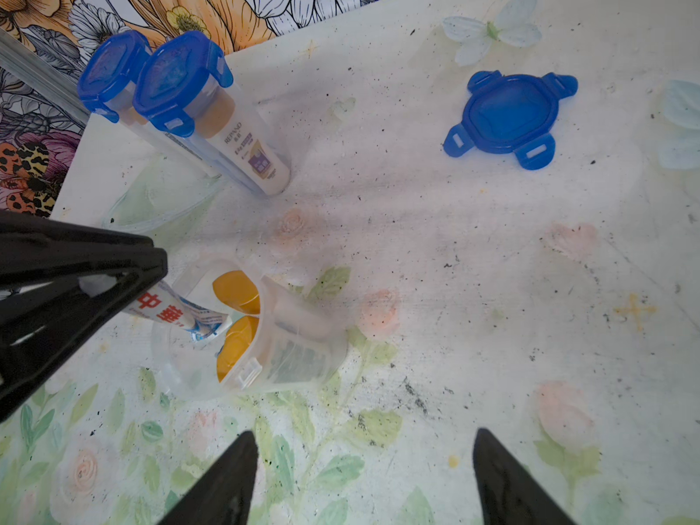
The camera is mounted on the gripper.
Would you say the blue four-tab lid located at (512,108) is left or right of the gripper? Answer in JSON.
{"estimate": "right"}
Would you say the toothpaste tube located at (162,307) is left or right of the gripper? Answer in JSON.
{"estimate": "left"}
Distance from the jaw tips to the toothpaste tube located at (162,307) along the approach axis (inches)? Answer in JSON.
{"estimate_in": 2.9}
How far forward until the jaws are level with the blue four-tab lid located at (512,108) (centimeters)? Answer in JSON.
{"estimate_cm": 27.2}
